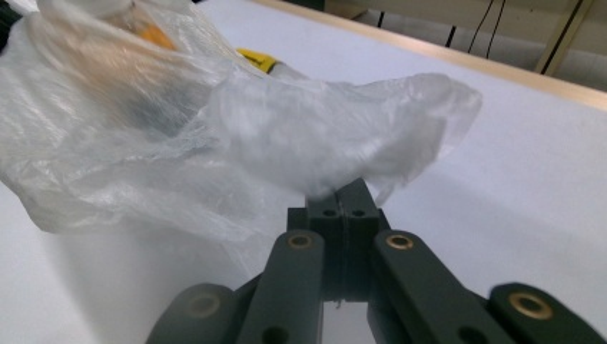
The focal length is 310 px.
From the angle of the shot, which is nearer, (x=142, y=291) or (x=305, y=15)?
(x=142, y=291)

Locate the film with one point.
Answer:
(337, 144)

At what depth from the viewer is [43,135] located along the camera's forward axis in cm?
15.1

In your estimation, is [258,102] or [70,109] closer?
[258,102]

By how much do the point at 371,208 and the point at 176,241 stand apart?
190mm

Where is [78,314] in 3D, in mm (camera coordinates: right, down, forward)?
(-147, 93, 201)

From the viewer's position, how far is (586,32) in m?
1.123

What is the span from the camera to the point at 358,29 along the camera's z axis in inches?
19.18

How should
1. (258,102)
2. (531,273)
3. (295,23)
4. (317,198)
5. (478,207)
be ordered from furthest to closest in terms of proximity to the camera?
(295,23) → (478,207) → (531,273) → (258,102) → (317,198)

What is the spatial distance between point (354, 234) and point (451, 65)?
0.358 meters

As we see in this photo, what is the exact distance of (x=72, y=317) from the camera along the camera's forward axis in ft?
0.658

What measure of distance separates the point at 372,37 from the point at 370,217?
1.445 feet

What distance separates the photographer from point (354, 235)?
8.0 centimetres

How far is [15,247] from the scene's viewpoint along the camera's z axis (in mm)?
245

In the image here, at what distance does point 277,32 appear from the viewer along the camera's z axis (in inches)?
18.61

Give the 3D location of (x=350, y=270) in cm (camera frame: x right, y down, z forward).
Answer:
(1.2, 2.6, 8.1)

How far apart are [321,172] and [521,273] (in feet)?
0.559

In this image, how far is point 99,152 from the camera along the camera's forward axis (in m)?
0.154
